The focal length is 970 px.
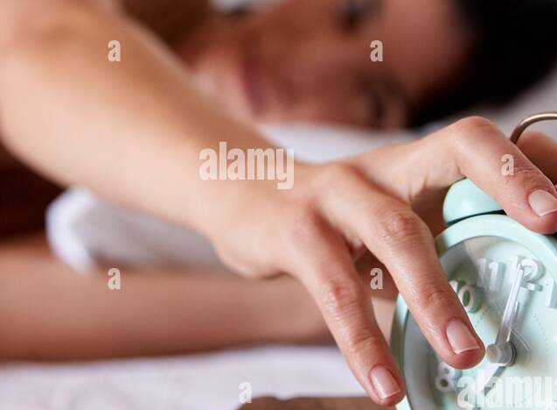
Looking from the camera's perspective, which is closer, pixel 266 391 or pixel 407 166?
pixel 407 166

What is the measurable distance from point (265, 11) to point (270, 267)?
0.94 metres

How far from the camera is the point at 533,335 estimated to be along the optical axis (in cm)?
42

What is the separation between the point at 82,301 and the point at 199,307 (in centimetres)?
12

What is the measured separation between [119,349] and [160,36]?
0.63 m

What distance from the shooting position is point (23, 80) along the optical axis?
2.43 feet

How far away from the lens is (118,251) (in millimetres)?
975

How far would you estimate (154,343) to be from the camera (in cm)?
94

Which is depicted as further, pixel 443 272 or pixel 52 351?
pixel 52 351

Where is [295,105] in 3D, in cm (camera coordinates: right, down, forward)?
(2, -13, 128)

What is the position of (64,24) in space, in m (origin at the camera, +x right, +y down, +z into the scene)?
(-0.17, -0.14, 0.77)

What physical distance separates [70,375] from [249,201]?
0.42m

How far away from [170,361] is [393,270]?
535 mm

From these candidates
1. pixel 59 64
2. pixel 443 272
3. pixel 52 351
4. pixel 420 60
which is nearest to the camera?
pixel 443 272

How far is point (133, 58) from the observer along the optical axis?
69 centimetres

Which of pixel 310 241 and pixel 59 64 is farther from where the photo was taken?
pixel 59 64

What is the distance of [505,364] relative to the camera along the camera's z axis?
0.44 metres

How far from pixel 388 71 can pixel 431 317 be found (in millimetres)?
873

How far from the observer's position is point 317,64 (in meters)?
1.26

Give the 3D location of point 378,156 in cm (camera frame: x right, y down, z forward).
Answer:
(5, -2, 49)

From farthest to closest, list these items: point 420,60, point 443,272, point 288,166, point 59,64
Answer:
point 420,60, point 59,64, point 288,166, point 443,272

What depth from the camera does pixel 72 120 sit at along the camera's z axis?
69cm

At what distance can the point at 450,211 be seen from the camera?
453 mm
